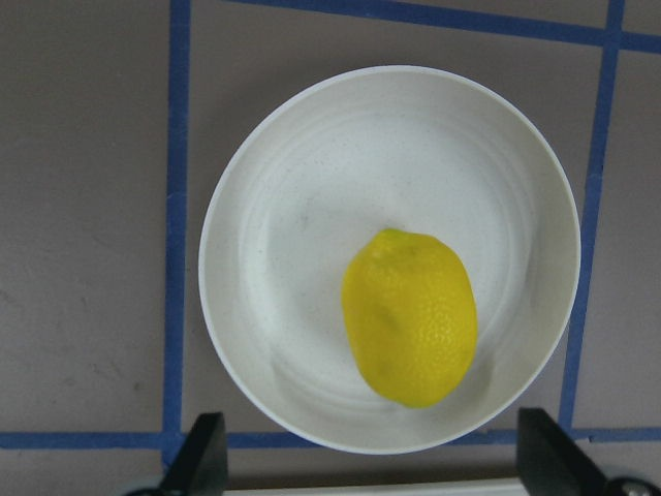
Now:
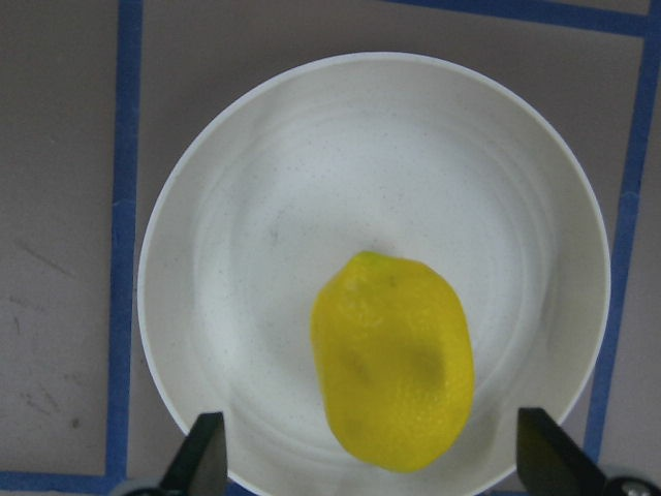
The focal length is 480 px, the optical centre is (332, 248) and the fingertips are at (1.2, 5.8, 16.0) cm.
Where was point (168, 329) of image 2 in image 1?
[221, 301]
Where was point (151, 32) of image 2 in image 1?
[198, 50]
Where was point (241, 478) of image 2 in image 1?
[285, 422]
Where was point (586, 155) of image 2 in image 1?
[558, 144]
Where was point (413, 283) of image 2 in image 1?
[429, 252]
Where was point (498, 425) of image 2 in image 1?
[493, 371]
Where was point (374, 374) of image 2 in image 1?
[401, 324]
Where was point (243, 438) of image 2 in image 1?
[283, 391]
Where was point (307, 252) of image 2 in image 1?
[332, 233]
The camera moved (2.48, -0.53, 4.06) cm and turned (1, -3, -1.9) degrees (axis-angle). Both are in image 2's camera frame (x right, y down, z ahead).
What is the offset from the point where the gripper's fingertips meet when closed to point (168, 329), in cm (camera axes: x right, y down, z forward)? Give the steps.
Same point in image 1: (221, 301)
Lens distortion: small
With the camera's turn undone = (221, 301) rotated by (-1, 3, 1.9) degrees = (245, 306)
Shift in x = 245 - 168 = 77 px
Pixels from centre = 245 - 332 = -87 px
Depth = (focal length × move right - pixels from centre × move ahead) / shift = (480 × 2.48 - (-87) × 4.06) / 77 = (1190.4 - (-353.22)) / 77 = 1543.62 / 77 = 20.0 cm
Right of the camera = (x - centre x) × depth / focal length = (168 - 332) × 20.0 / 480 = -6.8 cm
Down from the camera = (y - centre y) × depth / focal length = (329 - 248) × 20.0 / 480 = 3.4 cm
From the fingertips = (right, down, depth) - fingertips = (-6.8, 3.4, 20.0) - (1.2, 5.8, 16.0) = (-8.0, -2.4, 4.0) cm
If I closed now, would that point be between the fingertips? no
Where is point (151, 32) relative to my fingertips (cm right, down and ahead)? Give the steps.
Same point in image 1: (198, 50)
Lens distortion: small
With the camera's turn undone = (198, 50) rotated by (-1, 3, 1.9) degrees = (232, 58)
Shift in x = 232 - 151 = 81 px
Pixels from centre = 232 - 332 = -100 px
Depth = (focal length × move right - pixels from centre × move ahead) / shift = (480 × 2.48 - (-100) × 4.06) / 81 = (1190.4 - (-406)) / 81 = 1596.4 / 81 = 19.7 cm
Right of the camera = (x - centre x) × depth / focal length = (151 - 332) × 19.7 / 480 = -7.4 cm
Down from the camera = (y - centre y) × depth / focal length = (32 - 248) × 19.7 / 480 = -8.9 cm
From the fingertips = (right, down, depth) - fingertips = (-7.4, -8.9, 19.7) - (1.2, 5.8, 16.0) = (-8.6, -14.7, 3.7) cm
If I closed now, would that point be between the fingertips? no
